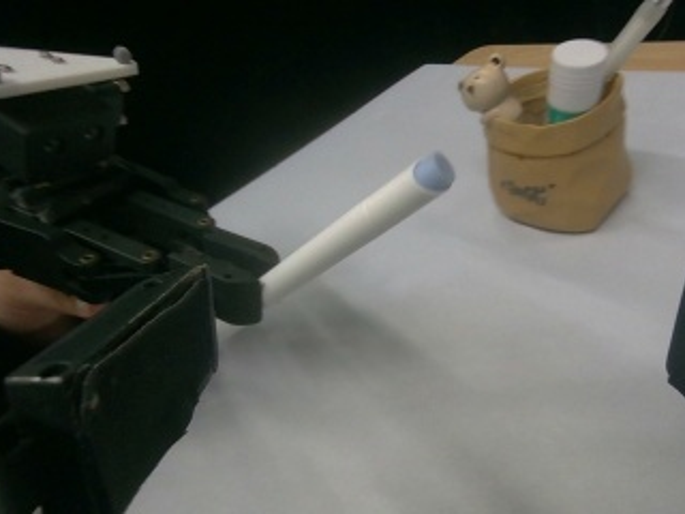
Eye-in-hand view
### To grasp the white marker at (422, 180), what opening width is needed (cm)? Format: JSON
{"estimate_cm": 1.2}

